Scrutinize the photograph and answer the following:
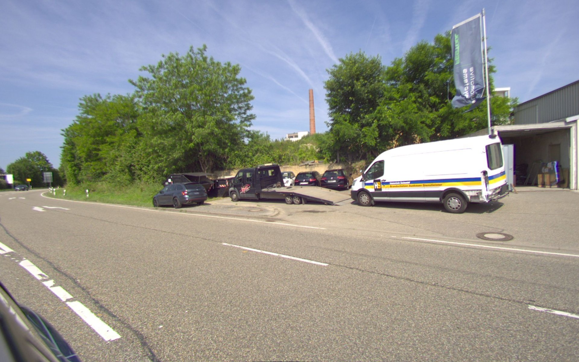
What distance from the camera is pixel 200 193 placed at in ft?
58.8

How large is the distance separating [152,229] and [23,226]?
17.7 feet

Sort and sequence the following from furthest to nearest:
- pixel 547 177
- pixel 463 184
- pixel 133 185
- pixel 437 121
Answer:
pixel 133 185 > pixel 437 121 > pixel 547 177 > pixel 463 184

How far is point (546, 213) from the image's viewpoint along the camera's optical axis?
30.0ft

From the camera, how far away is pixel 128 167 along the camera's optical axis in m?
29.6

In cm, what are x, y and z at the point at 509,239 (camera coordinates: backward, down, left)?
(-714, 137, -534)

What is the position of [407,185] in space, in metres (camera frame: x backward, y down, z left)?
(-11.51, 0.20, -4.68)

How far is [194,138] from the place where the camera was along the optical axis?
22.3 m

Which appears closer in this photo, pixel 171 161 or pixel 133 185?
pixel 171 161

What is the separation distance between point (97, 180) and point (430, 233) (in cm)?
4123

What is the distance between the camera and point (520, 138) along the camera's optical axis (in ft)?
53.9

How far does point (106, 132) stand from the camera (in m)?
37.6

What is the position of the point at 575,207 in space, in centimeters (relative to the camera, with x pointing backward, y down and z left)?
(-931, 83, -899)

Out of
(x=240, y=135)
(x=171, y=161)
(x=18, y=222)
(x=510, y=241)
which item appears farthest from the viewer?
(x=240, y=135)

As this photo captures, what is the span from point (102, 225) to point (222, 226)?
4.95m

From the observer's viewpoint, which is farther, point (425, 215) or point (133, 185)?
point (133, 185)

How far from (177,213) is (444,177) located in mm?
12381

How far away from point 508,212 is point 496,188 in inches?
33.0

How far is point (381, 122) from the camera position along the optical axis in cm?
2194

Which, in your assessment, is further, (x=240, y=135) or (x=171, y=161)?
(x=240, y=135)

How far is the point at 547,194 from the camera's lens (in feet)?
37.6

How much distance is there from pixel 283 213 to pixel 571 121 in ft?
40.2

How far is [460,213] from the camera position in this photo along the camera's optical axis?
33.1ft
